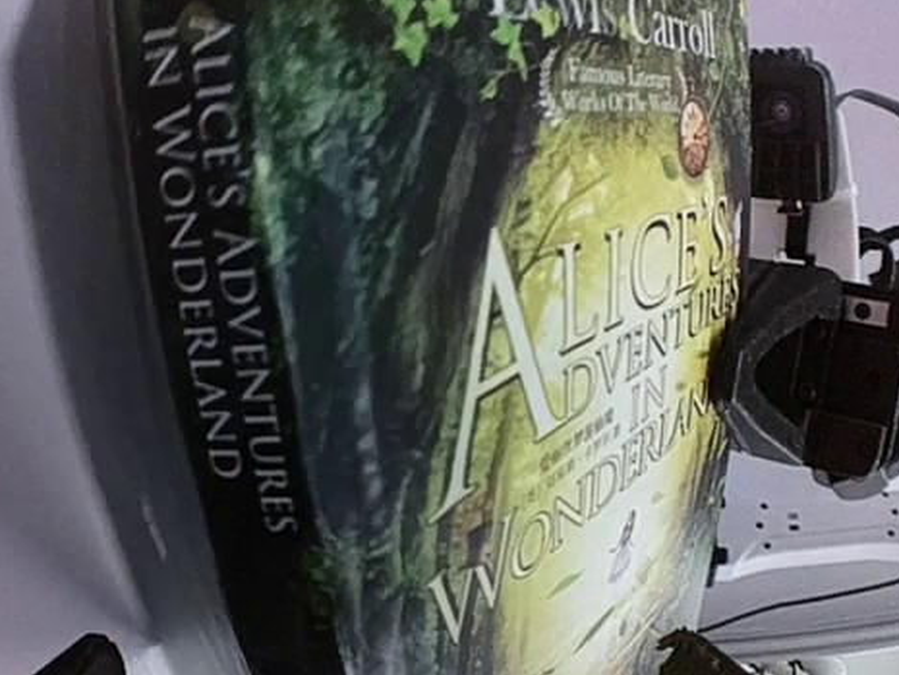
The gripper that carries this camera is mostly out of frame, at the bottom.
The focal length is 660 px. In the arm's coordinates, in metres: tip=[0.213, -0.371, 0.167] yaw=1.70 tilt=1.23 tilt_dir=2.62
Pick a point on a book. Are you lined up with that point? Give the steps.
Book: pixel (435, 374)
Spot straight below the gripper: (401, 673)
Gap right in the picture ≈ -0.023 m (measured parallel to the ground, though from here the point appears right of the landing spot)
Gap up in the picture ≈ 0.039 m
Picture right, in the arm's axes = (cos(yaw), sin(yaw)) = (cos(1.70), sin(1.70)) = (-0.129, 0.992)
Picture up, in the arm's axes = (-sin(yaw), cos(yaw)) = (-0.992, -0.129)
Move = gap right × picture right + gap up × picture up = -0.023 × (-0.129, 0.992) + 0.039 × (-0.992, -0.129) = (-0.036, -0.028) m
New position = tip + move = (0.213, -0.371) + (-0.036, -0.028) = (0.177, -0.399) m
Length of the move = √((-0.036)² + (-0.028)²) = 0.046 m
Lined up (within 0.02 m)? 0.046 ≥ 0.02, so no
